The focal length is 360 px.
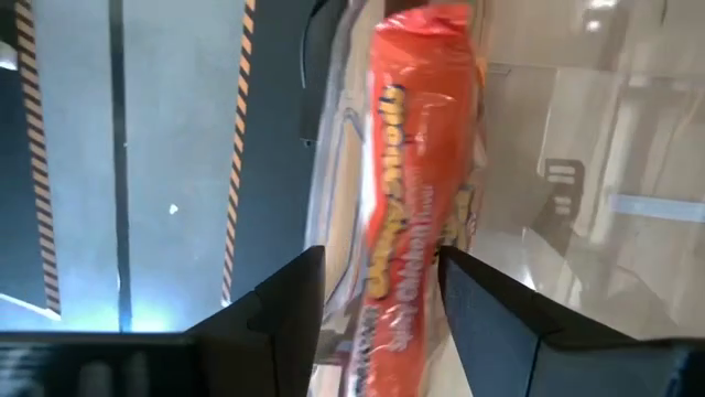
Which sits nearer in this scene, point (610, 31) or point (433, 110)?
point (433, 110)

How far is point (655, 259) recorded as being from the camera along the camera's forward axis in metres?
0.17

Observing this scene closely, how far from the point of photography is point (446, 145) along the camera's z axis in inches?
3.78

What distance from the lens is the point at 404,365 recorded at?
107 mm

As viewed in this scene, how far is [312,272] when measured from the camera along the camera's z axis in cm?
8.4

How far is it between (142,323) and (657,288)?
0.38 metres

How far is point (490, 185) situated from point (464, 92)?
11.1cm

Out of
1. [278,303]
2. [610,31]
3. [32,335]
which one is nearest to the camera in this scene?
[32,335]

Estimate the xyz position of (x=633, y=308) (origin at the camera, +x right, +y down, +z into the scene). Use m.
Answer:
(0.143, 0.055, 0.181)

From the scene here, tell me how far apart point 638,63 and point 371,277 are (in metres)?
0.16

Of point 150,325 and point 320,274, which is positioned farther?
point 150,325

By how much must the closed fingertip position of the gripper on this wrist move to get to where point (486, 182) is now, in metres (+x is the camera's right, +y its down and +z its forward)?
(0.062, -0.029, 0.085)

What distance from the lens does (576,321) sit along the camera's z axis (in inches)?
2.49

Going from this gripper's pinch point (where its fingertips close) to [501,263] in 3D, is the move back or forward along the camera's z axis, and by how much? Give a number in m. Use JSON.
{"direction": "forward", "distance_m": 0.089}

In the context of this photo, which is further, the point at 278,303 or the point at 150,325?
the point at 150,325

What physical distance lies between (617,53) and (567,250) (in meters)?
0.10

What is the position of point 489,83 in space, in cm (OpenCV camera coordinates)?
(7.0, -6.2, 18.5)

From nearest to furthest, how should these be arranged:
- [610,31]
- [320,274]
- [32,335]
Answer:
1. [32,335]
2. [320,274]
3. [610,31]

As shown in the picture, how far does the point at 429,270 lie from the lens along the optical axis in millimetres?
103

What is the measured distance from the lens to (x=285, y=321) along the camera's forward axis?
6.2cm

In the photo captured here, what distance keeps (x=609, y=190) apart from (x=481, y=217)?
0.06 meters

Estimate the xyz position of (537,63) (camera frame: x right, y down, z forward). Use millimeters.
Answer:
(91, -69, 176)

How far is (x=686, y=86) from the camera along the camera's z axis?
159 mm

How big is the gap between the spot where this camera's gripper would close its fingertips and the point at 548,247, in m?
0.12

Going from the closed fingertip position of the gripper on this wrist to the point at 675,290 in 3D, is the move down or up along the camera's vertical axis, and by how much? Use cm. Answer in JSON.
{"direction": "down", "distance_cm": 2.5}

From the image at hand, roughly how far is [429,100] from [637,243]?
0.503 ft

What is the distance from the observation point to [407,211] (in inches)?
3.89
